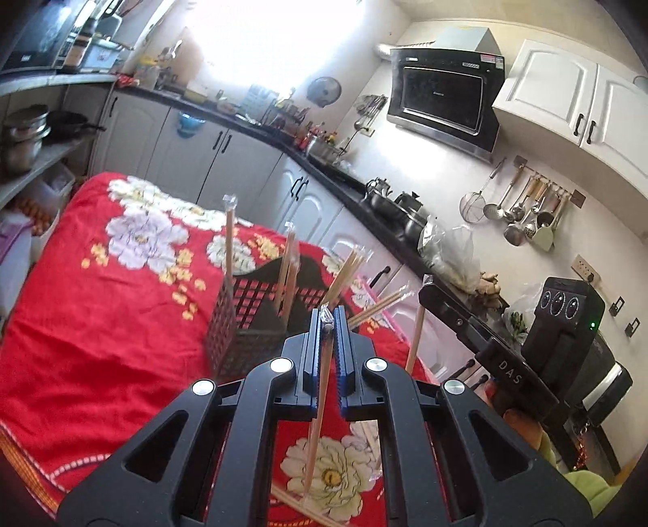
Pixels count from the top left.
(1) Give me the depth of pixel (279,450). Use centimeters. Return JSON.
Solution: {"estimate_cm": 22.2}
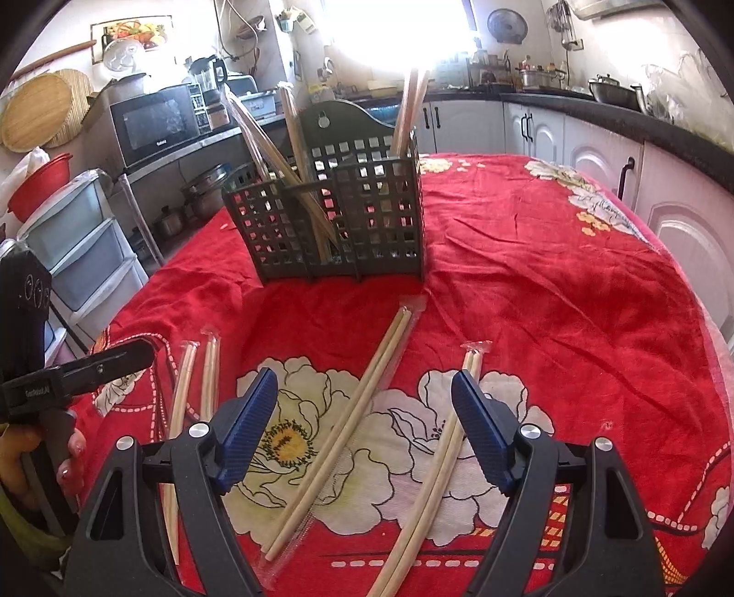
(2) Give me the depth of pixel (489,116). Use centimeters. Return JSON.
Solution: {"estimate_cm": 118.6}
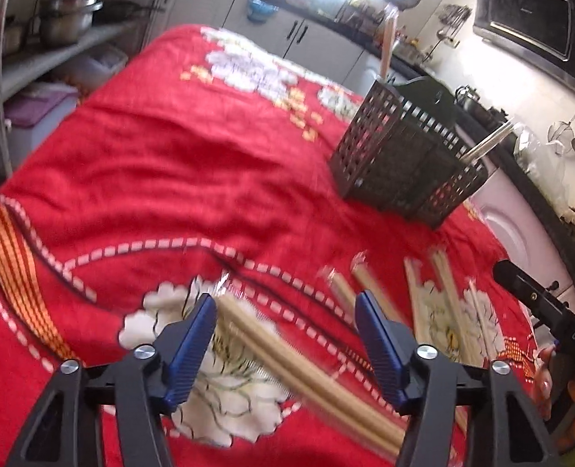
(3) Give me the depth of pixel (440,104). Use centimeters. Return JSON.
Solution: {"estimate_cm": 27.4}
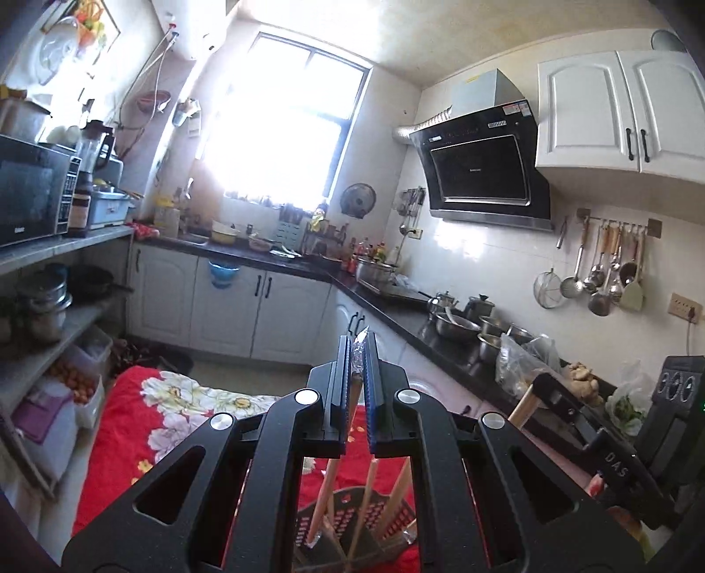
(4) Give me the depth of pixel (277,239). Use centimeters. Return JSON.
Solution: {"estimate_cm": 202.5}
